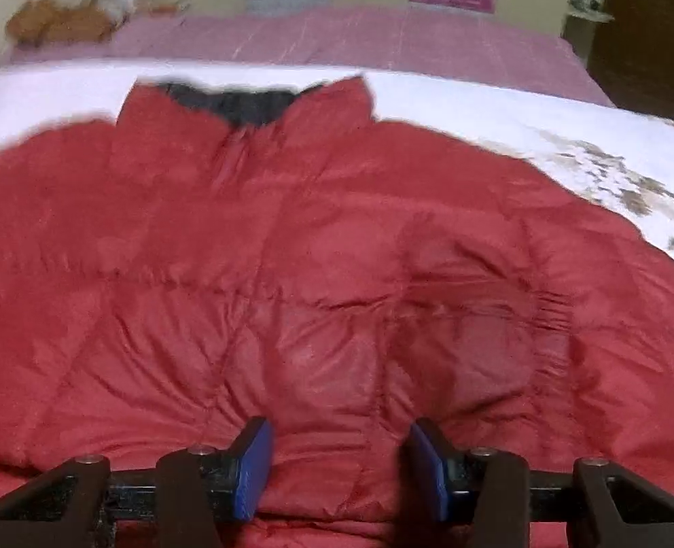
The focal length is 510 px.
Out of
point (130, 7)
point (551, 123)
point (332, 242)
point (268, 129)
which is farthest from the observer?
point (130, 7)

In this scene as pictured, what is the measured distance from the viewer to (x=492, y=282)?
0.225 meters

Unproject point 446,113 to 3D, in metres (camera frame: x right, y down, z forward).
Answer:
(0.089, -0.132, 0.396)

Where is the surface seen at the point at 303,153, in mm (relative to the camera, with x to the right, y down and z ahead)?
(-21, -73, 304)

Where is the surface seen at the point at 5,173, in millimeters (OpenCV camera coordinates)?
(-222, -71, 285)

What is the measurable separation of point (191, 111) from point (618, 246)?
300 millimetres

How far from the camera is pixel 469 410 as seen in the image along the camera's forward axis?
17.7cm

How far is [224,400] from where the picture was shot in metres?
0.176

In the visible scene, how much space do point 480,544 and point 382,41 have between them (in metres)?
1.528

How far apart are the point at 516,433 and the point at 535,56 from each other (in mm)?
1570

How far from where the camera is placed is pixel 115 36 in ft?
4.845

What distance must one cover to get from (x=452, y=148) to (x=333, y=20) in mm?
1464

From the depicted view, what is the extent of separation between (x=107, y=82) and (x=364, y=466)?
1.391ft

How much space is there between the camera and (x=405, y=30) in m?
1.518

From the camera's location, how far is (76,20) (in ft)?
4.600

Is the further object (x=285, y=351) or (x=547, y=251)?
(x=547, y=251)

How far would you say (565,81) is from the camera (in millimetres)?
1281

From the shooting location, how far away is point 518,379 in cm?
18.7

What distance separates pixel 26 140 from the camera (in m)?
0.315

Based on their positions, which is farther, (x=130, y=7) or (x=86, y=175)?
(x=130, y=7)

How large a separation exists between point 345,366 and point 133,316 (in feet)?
0.278

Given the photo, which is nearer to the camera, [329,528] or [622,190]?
[329,528]

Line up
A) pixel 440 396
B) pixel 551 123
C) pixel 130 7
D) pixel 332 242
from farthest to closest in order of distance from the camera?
1. pixel 130 7
2. pixel 551 123
3. pixel 332 242
4. pixel 440 396
